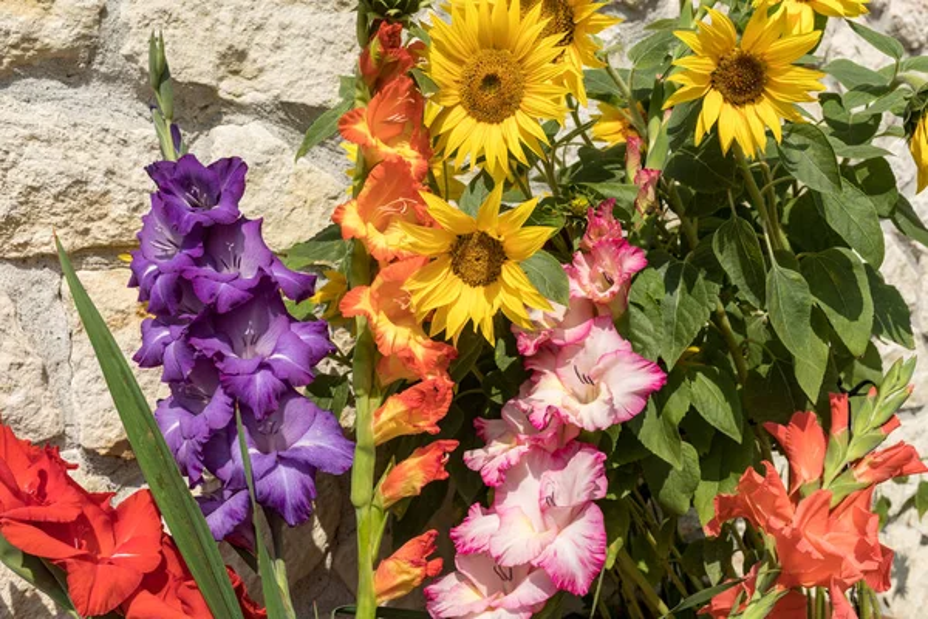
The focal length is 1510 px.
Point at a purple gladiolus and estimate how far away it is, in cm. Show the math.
Position in the image: (229, 350)
Edges: (183, 158), (291, 523)
Span in pixels = √((291 - 183)² + (523 - 158)²) = 381 px
Real span ≈ 28.5 cm
Depth = focal length × real span / span in pixels = 1510 × 28.5 / 381 = 113.0 cm
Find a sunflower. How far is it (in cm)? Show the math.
Position in the image: (746, 78)
Edges: (667, 101), (822, 73)
Span in pixels = √((822 - 667)² + (101 - 73)²) = 158 px
Real span ≈ 11.8 cm
Depth = focal length × real span / span in pixels = 1510 × 11.8 / 158 = 112.8 cm
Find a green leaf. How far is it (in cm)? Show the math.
Position in the image: (797, 327)
Edges: (777, 265), (817, 400)
Span in pixels = √((817 - 777)² + (400 - 265)²) = 141 px
Real span ≈ 11.1 cm
Depth = focal length × real span / span in pixels = 1510 × 11.1 / 141 = 118.9 cm
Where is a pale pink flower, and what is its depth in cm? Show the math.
Position in the image: (545, 517)
Edges: (460, 553), (605, 482)
Span in pixels = √((605 - 460)² + (553 - 482)²) = 161 px
Real span ≈ 12.3 cm
Depth = focal length × real span / span in pixels = 1510 × 12.3 / 161 = 115.4 cm
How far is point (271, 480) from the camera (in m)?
1.123
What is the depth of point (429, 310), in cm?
110.5
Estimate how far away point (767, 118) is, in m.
1.127
